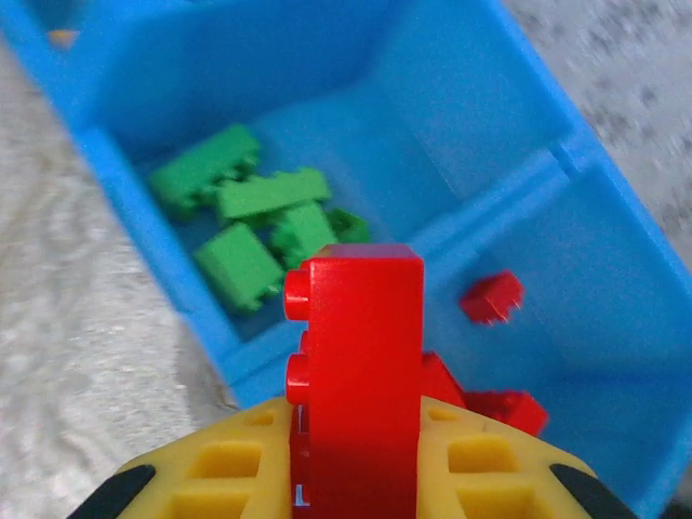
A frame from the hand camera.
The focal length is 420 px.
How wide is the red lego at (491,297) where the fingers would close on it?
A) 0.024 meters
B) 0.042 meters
B
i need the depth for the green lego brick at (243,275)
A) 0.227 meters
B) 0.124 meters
A
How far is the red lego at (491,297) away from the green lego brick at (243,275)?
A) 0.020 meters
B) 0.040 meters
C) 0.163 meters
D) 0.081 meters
C
